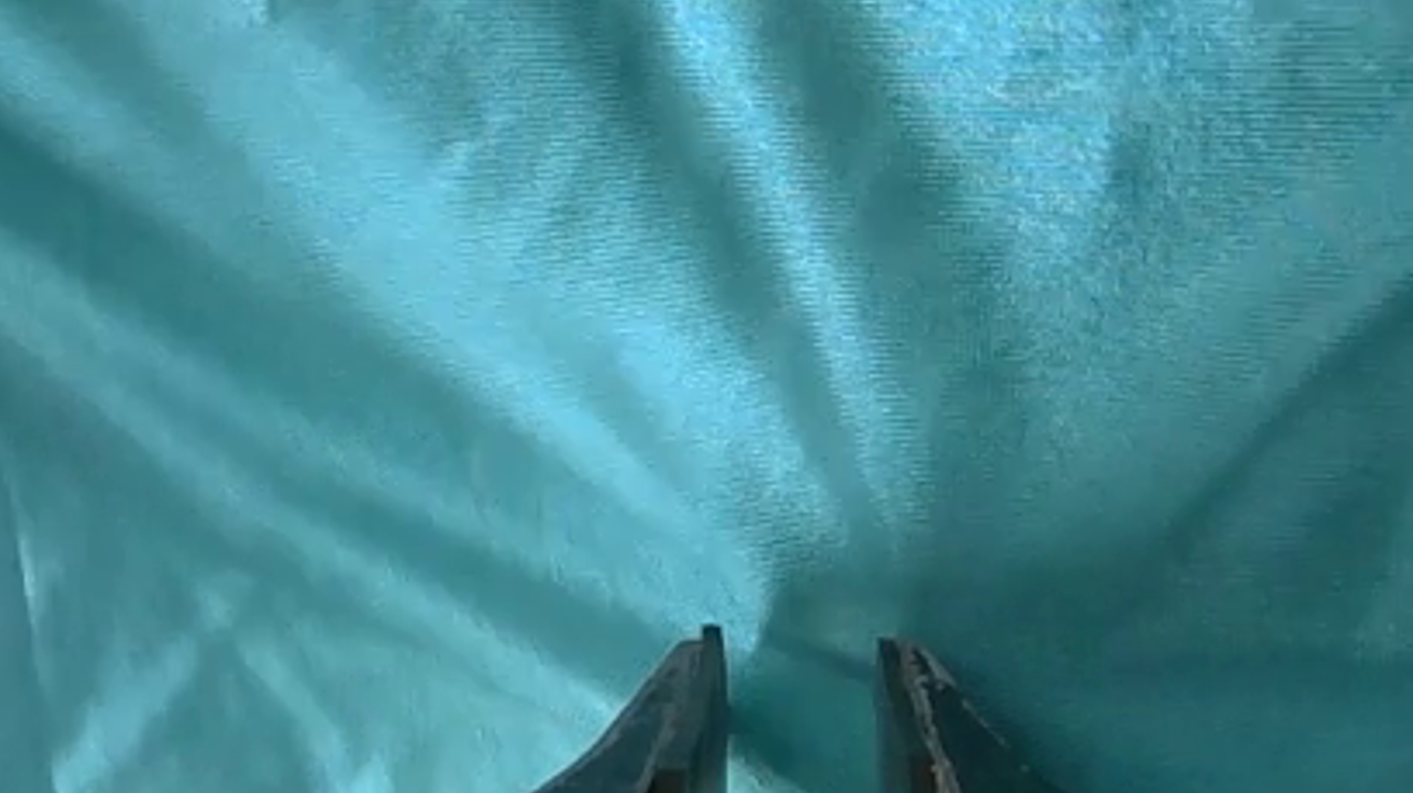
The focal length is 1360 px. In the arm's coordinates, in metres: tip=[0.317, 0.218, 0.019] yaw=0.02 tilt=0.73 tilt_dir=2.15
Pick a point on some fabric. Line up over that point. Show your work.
Fabric: pixel (1217, 192)
Where the gripper would land: (838, 648)
Gap right in the picture ≈ 0.040 m
Gap up in the picture ≈ 0.052 m
Picture right, in the arm's axes = (cos(yaw), sin(yaw)) = (cos(0.02), sin(0.02)) = (1.000, 0.020)
Picture up, in the arm's axes = (-sin(yaw), cos(yaw)) = (-0.020, 1.000)
Move = gap right × picture right + gap up × picture up = 0.040 × (1.000, 0.020) + 0.052 × (-0.020, 1.000) = (0.039, 0.053) m
Target = tip + move = (0.317, 0.218) + (0.039, 0.053) = (0.356, 0.271) m
Distance to move = √(0.039² + 0.053²) = 0.066 m
Lined up already (within 0.02 m)? 0.066 ≥ 0.02, so no
